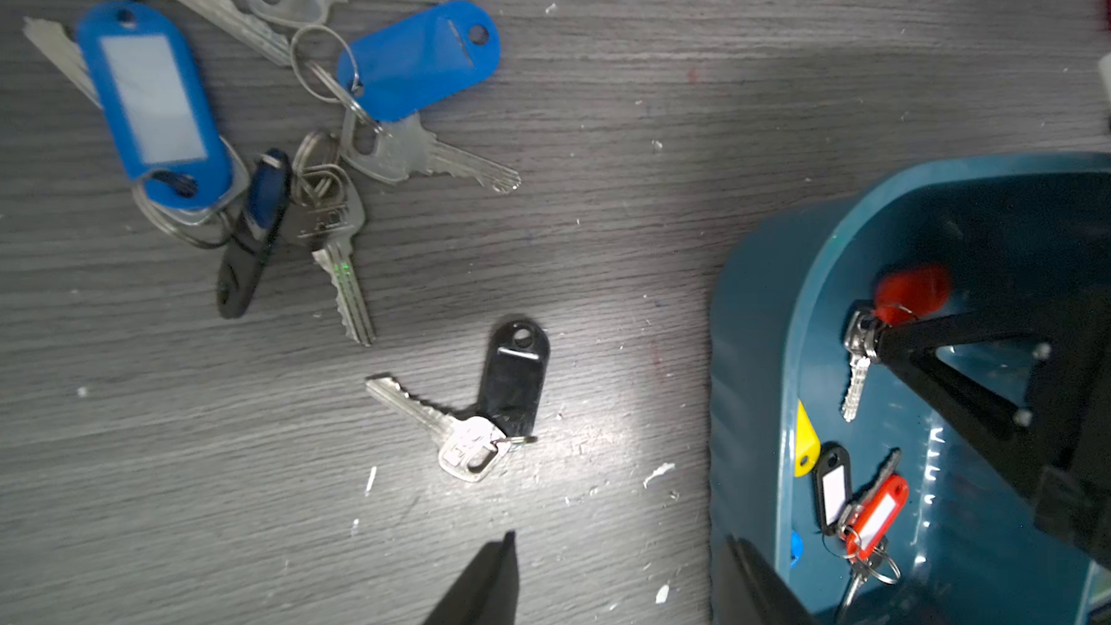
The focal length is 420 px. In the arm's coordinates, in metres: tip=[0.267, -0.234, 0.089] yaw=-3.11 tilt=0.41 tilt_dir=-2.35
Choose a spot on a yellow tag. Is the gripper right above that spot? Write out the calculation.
Yellow tag: at (808, 443)
Where the gripper would land: (549, 431)
Error right in the picture ≈ 0.121 m
Error up in the picture ≈ -0.019 m
Picture right, in the arm's axes = (cos(yaw), sin(yaw)) = (cos(-3.11), sin(-3.11)) = (-1.000, -0.032)
Picture up, in the arm's axes = (-sin(yaw), cos(yaw)) = (0.032, -1.000)
Move = error right × picture right + error up × picture up = 0.121 × (-1.000, -0.032) + (-0.019) × (0.032, -1.000) = (-0.122, 0.015) m
Target = tip + move = (0.267, -0.234) + (-0.122, 0.015) = (0.145, -0.219) m
Length of the move = √((-0.122)² + 0.015²) = 0.123 m
Lined up (within 0.02 m)? 0.123 ≥ 0.02, so no
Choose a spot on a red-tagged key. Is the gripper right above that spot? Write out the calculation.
Red-tagged key: at (887, 503)
Where the gripper would land: (549, 431)
Error right in the picture ≈ 0.174 m
Error up in the picture ≈ -0.058 m
Picture right, in the arm's axes = (cos(yaw), sin(yaw)) = (cos(-3.11), sin(-3.11)) = (-1.000, -0.032)
Picture up, in the arm's axes = (-sin(yaw), cos(yaw)) = (0.032, -1.000)
Move = error right × picture right + error up × picture up = 0.174 × (-1.000, -0.032) + (-0.058) × (0.032, -1.000) = (-0.176, 0.052) m
Target = tip + move = (0.267, -0.234) + (-0.176, 0.052) = (0.091, -0.182) m
Length of the move = √((-0.176)² + 0.052²) = 0.184 m
Lined up (within 0.02 m)? 0.184 ≥ 0.02, so no
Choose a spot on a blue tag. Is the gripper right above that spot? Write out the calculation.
Blue tag: at (434, 53)
Where the gripper would land: (549, 431)
Error right in the picture ≈ -0.032 m
Error up in the picture ≈ 0.121 m
Picture right, in the arm's axes = (cos(yaw), sin(yaw)) = (cos(-3.11), sin(-3.11)) = (-1.000, -0.032)
Picture up, in the arm's axes = (-sin(yaw), cos(yaw)) = (0.032, -1.000)
Move = error right × picture right + error up × picture up = -0.032 × (-1.000, -0.032) + 0.121 × (0.032, -1.000) = (0.036, -0.120) m
Target = tip + move = (0.267, -0.234) + (0.036, -0.120) = (0.303, -0.354) m
Length of the move = √(0.036² + (-0.120)²) = 0.125 m
Lined up (within 0.02 m)? 0.125 ≥ 0.02, so no
